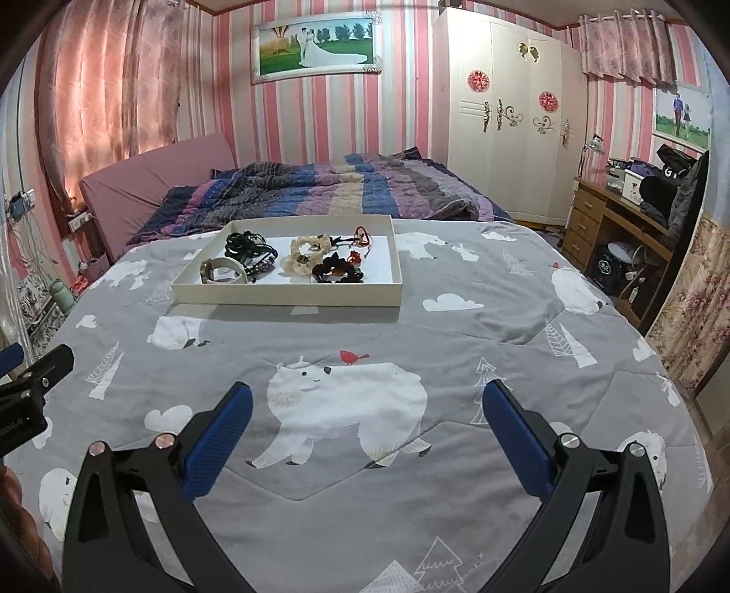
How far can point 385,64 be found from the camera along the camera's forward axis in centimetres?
211.9

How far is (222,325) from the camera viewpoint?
32.2 centimetres

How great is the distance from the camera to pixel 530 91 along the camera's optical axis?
5.690 feet

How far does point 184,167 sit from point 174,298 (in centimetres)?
216.7

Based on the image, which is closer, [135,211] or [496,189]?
[135,211]

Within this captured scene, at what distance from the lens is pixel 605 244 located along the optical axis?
1.634 metres

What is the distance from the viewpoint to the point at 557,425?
20.4 centimetres

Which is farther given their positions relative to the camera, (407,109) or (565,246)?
(407,109)

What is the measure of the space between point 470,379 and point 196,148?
2.792 metres

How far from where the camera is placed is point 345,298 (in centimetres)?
34.6

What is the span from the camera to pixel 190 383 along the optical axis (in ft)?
0.814

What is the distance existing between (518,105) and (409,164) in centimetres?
124.0

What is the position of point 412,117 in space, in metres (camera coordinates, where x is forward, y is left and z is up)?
(2.478, -0.486, 1.917)

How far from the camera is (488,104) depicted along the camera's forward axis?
1.867 metres

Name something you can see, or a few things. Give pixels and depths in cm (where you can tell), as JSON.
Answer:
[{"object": "white wardrobe", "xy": [507, 110], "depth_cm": 187.9}, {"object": "framed wedding photograph", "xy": [315, 46]}, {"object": "tray", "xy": [288, 292], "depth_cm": 34.0}, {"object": "grey cartoon-print bedcover", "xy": [365, 365], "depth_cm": 27.8}, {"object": "wooden desk", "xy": [607, 224]}]

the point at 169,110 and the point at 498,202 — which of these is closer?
the point at 169,110

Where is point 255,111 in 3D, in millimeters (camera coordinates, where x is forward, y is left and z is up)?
(2360, 1182, 2015)

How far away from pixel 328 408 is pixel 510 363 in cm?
19.5
